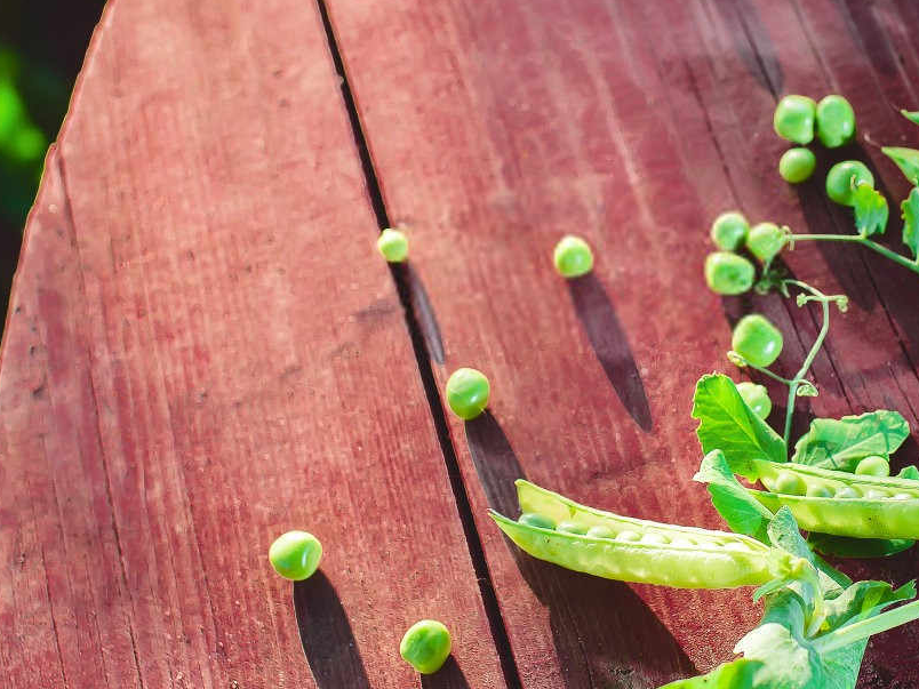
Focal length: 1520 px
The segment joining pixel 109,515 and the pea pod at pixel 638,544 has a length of 0.118 metres.
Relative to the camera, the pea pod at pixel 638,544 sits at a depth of 0.311 metres.
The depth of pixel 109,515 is 0.333 metres.
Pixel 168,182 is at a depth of 0.353 metres.
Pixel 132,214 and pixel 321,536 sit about 0.088 metres from each other.
